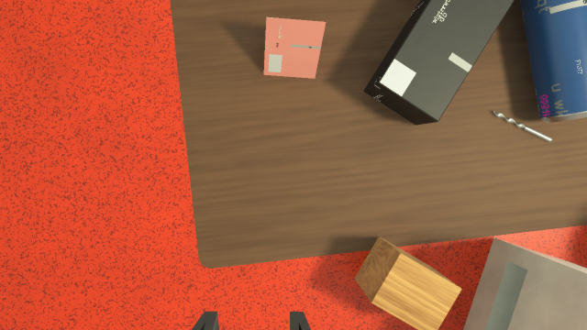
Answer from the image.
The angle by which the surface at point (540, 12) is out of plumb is 26°.
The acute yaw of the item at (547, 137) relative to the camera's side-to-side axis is 25°.
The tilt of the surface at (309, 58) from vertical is 31°.
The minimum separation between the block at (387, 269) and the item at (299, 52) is 6 inches.
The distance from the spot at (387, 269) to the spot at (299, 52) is 7 inches.
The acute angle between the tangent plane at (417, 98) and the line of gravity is 90°.
